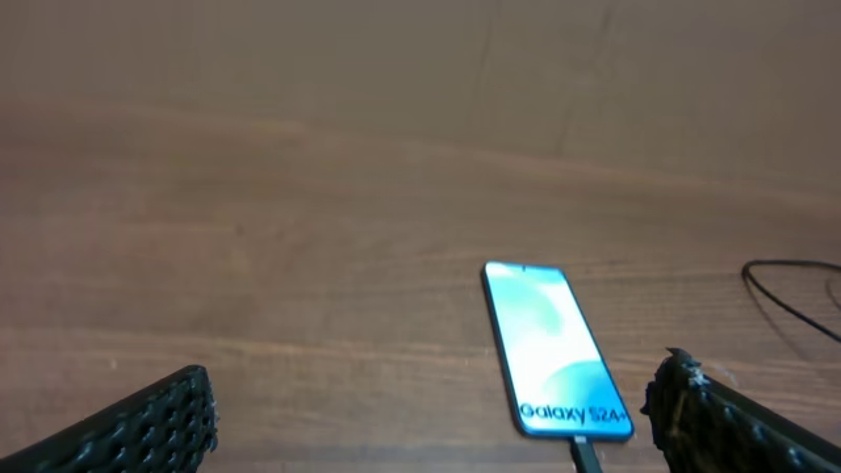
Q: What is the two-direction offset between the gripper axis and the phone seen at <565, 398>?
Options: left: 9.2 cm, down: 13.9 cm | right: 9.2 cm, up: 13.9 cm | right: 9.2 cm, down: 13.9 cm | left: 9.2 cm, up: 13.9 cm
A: right: 9.2 cm, down: 13.9 cm
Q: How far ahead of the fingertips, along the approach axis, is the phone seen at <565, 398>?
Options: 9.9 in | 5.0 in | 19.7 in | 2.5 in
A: 5.0 in
